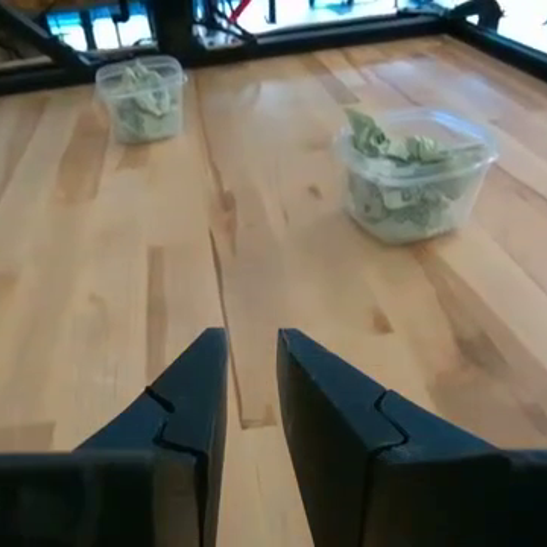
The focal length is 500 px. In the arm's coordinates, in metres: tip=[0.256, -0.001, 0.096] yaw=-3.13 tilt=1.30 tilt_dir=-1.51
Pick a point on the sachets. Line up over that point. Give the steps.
Sachets: pixel (407, 158)
Where the gripper would land: below the picture
Offset right in the picture: about 0.101 m
Offset up in the picture: about 0.209 m
Picture right, in the arm's axes = (cos(yaw), sin(yaw)) = (cos(-3.13), sin(-3.13)) = (-1.000, -0.012)
Picture up, in the arm's axes = (-sin(yaw), cos(yaw)) = (0.012, -1.000)
Move = offset right * picture right + offset up * picture up = 0.101 * (-1.000, -0.012) + 0.209 * (0.012, -1.000) = (-0.098, -0.210) m
New position = tip + move = (0.256, -0.001) + (-0.098, -0.210) = (0.158, -0.211) m
Distance to move = sqrt((-0.098)^2 + (-0.210)^2) = 0.232 m
Lined up to begin with (within 0.02 m)? 0.232 >= 0.02, so no
